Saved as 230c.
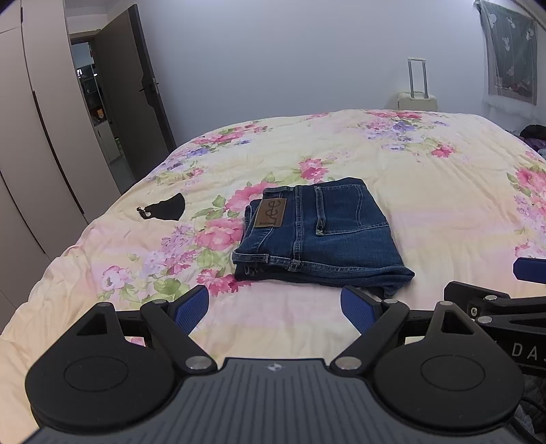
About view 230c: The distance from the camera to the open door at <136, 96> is 205.4 centimeters.
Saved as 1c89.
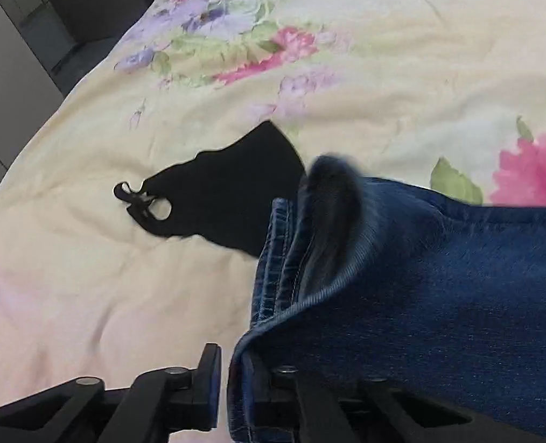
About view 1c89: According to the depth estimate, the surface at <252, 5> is 47.5 centimeters from the camera.
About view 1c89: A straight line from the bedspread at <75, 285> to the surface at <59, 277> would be 1.8 centimeters long.
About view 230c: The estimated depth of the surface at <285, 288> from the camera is 38.2 centimeters.
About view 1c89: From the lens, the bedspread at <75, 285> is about 26.4 centimeters away.
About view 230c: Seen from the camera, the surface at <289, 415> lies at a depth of 4.5 centimeters.
